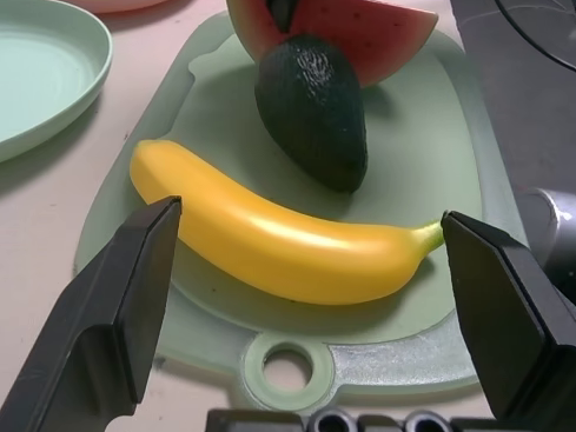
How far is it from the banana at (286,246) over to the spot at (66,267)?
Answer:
About 106 millimeters, straight-line.
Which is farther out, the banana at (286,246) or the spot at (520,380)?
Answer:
The banana at (286,246) lies farther out.
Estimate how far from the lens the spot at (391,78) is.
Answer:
It's about 335 millimeters away.
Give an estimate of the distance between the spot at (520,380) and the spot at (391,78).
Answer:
Roughly 282 millimeters.
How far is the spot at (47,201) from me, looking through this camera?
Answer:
Maybe 239 millimeters.
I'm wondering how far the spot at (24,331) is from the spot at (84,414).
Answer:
approx 137 millimeters
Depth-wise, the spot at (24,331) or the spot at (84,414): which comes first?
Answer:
The spot at (84,414), it seems.
